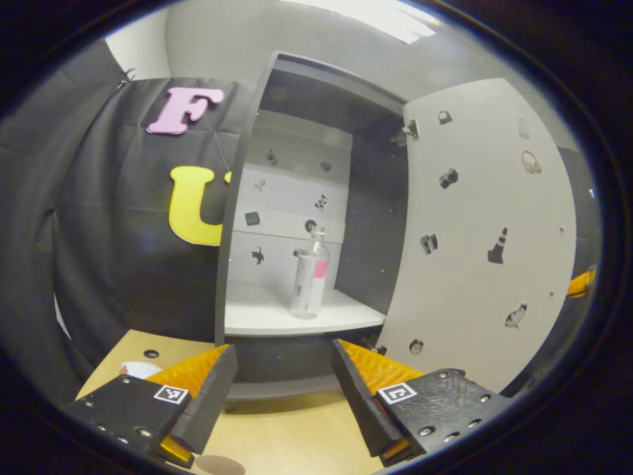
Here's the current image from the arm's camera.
Estimate depth: pixel column 299, row 365. Answer: 47.9cm.
Estimate depth: the shelf near column 265, row 320. Answer: 35.7cm.
Estimate depth: pixel column 248, row 365. Answer: 43.6cm.
Estimate depth: pixel column 164, row 177. Answer: 59.2cm.
